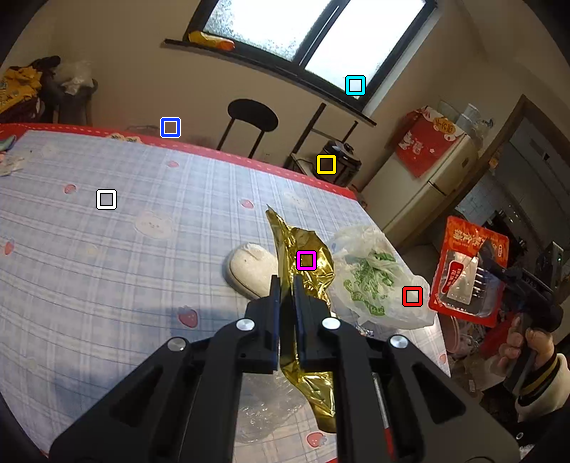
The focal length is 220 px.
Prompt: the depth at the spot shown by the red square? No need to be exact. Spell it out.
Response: thirty-six centimetres

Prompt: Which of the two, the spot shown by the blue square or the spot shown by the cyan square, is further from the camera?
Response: the spot shown by the cyan square

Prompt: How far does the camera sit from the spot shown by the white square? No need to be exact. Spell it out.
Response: twenty-seven centimetres

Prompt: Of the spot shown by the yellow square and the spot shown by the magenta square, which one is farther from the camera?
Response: the spot shown by the yellow square

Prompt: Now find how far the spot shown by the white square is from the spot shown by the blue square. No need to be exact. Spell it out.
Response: one hundred two centimetres

